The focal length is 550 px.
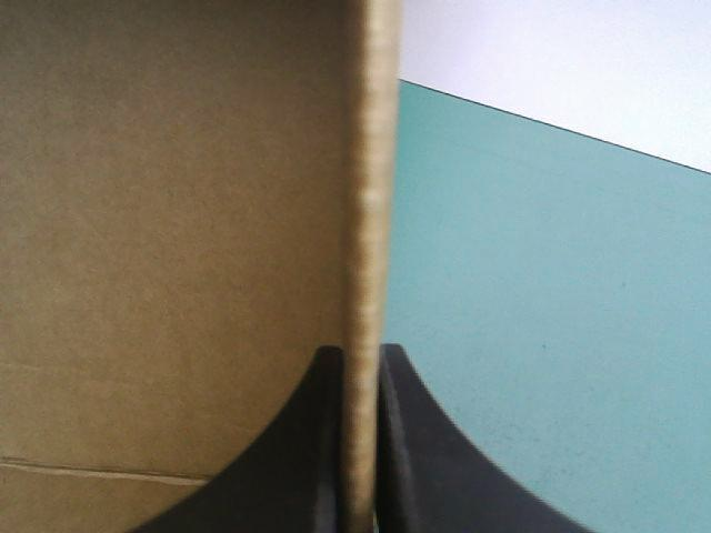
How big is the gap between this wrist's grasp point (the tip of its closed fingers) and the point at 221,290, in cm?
6.6

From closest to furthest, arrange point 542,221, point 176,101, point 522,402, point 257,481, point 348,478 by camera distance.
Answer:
point 257,481
point 348,478
point 176,101
point 522,402
point 542,221

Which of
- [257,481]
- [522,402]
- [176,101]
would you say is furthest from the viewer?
[522,402]

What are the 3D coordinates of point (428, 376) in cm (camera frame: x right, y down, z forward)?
(5.7, 10.4, 41.9)

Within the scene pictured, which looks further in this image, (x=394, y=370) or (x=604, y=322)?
(x=604, y=322)

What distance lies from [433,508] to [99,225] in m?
0.142

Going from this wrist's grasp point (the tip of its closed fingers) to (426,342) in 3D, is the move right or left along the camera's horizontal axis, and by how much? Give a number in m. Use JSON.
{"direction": "right", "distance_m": 0.055}

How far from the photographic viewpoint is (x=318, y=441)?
81 millimetres

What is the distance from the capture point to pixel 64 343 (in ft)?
0.593

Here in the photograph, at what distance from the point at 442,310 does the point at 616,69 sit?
0.283 metres

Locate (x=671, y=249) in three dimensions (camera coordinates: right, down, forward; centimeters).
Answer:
(26.5, 0.7, 46.3)

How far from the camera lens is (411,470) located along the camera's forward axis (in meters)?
0.073

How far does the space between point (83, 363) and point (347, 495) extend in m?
0.125

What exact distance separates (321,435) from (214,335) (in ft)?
0.329

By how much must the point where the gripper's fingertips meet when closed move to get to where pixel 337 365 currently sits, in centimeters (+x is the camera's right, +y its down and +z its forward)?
(-0.5, -0.8, -1.6)

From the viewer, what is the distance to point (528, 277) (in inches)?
17.89

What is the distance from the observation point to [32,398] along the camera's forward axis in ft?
0.609

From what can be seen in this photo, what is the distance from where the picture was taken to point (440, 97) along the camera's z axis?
1.780ft

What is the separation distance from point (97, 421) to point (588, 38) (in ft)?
1.669

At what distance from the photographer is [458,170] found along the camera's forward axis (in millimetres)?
504

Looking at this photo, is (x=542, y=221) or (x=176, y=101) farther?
(x=542, y=221)

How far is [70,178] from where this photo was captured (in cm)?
16.8

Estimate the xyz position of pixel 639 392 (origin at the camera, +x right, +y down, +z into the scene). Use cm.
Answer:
(21.1, 11.2, 41.0)

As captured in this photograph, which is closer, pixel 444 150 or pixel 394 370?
pixel 394 370

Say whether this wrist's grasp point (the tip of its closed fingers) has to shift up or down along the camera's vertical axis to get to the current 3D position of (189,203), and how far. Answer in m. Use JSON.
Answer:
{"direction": "up", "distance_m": 0.043}

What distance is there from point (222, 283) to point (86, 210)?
0.047 m

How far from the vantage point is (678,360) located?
420 mm
